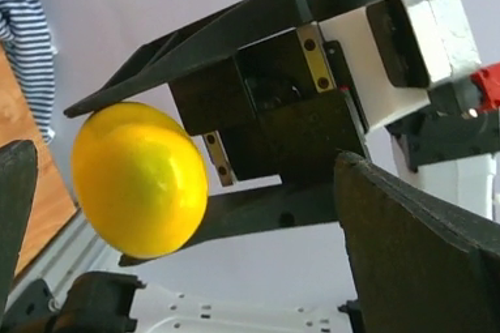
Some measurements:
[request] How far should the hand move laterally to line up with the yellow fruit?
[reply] About 1.7 cm to the left, I think.
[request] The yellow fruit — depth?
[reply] The camera is 19.0 cm from the yellow fruit.
